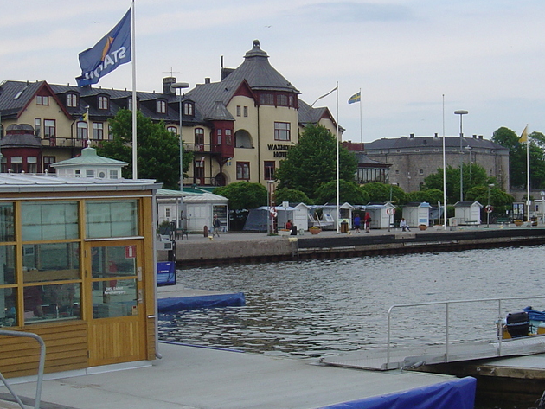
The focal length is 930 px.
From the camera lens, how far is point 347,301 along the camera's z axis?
38768mm

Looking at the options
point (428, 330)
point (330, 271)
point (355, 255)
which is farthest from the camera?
point (355, 255)

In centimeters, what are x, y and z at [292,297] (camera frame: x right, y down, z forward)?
(88, 405, 4022)

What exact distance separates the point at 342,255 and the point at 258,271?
1628cm

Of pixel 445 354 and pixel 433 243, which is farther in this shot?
pixel 433 243

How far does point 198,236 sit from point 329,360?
195 feet

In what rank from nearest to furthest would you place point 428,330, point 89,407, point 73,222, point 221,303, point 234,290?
point 89,407, point 73,222, point 428,330, point 221,303, point 234,290

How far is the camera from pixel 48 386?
15265 mm

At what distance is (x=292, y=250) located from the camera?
221 feet

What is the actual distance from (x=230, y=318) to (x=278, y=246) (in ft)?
114

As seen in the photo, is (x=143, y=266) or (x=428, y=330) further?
(x=428, y=330)

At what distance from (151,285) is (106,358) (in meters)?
1.54

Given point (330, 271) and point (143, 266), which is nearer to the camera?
point (143, 266)

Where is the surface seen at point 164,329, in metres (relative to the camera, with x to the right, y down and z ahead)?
(-3.33, 3.88, 28.69)

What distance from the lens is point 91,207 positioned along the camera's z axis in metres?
16.4

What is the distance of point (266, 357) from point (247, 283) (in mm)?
29202

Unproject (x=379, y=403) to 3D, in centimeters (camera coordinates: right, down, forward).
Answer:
(165, 308, 1438)

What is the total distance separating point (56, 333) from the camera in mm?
15953

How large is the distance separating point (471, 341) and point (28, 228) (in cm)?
1043

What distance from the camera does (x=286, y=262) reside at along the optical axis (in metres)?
64.6

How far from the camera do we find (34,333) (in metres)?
15.0

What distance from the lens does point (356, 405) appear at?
14.1m

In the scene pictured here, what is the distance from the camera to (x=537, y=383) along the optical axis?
17.7 meters
